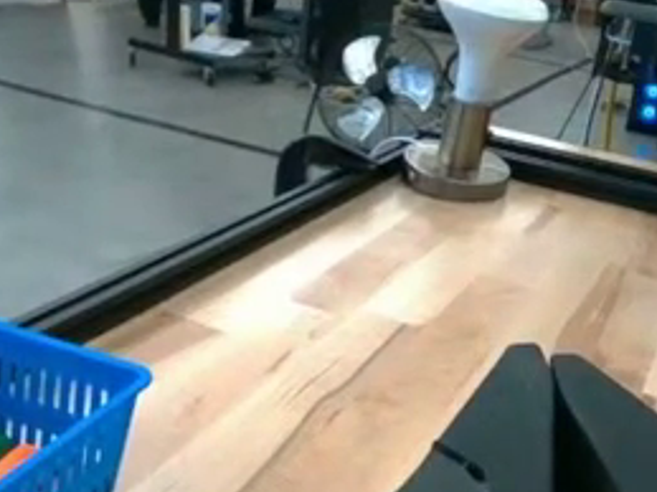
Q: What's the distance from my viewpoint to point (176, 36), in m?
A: 3.24m
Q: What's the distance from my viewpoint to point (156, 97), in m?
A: 2.80m
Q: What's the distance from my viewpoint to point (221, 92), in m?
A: 2.89m
